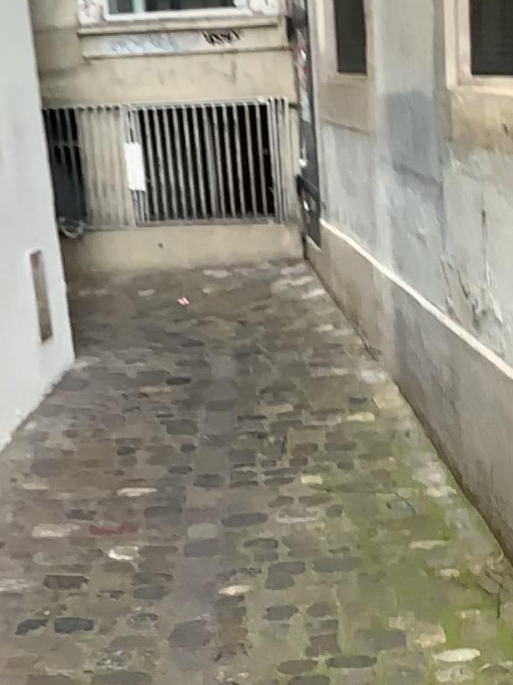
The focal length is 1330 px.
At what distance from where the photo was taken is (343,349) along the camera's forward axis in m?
4.82

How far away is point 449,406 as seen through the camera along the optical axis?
3.58 meters

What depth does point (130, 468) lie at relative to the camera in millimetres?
3859

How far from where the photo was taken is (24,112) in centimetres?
488

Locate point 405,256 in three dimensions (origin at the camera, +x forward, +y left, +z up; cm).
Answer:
(399, -45, 26)

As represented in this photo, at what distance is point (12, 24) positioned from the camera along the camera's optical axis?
486 cm

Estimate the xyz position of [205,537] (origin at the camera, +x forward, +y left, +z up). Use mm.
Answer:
(3362, 128, -493)

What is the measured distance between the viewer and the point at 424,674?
2.63 metres

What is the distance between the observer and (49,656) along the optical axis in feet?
9.32

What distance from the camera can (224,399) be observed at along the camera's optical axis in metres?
4.39

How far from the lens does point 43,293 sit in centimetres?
488
